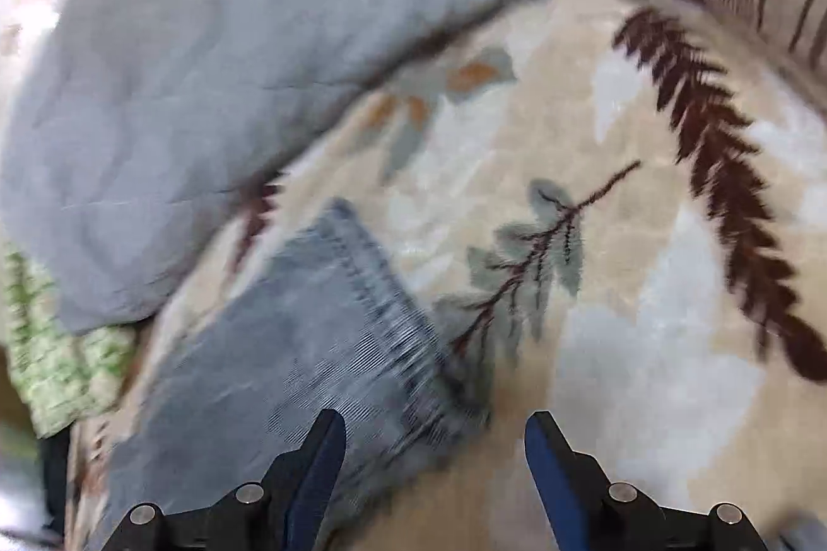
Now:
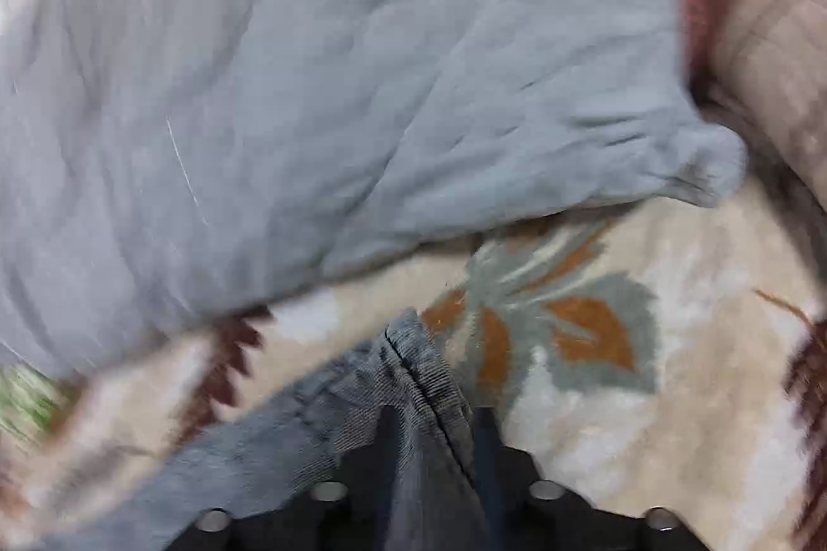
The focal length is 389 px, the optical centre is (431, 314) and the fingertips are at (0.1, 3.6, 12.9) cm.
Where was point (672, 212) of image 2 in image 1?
[517, 8]
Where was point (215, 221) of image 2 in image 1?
[234, 112]
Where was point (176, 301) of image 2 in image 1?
[218, 180]
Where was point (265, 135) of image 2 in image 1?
[250, 53]
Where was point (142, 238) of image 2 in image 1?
[187, 145]
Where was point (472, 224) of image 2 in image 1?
[383, 55]
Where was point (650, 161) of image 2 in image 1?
out of view
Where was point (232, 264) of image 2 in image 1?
[251, 135]
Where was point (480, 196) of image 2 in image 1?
[380, 38]
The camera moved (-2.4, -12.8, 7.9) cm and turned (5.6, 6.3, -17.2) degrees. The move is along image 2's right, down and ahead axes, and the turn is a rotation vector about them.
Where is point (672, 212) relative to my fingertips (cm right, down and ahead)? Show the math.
In image 1: (517, 8)
Lens distortion: too large to triangulate
Depth by eye ≈ 16.8 cm
Right of the camera ≈ 12.5 cm
Down from the camera ≈ -5.3 cm
From the fingertips = (right, down, depth) − fingertips = (12.5, -5.3, 16.8) − (0.1, 3.6, 12.9) = (12.4, -8.9, 3.9) cm
Would closing now pinch that exact spot? no
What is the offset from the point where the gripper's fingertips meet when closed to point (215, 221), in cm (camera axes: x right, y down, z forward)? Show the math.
In image 1: (234, 112)
Lens distortion: too large to triangulate
Depth by eye ≈ 15.9 cm
Right of the camera ≈ -10.2 cm
Down from the camera ≈ -4.4 cm
From the fingertips = (right, down, depth) − fingertips = (-10.2, -4.4, 15.9) − (0.1, 3.6, 12.9) = (-10.3, -8.0, 3.0) cm
Would closing now pinch that exact spot? no
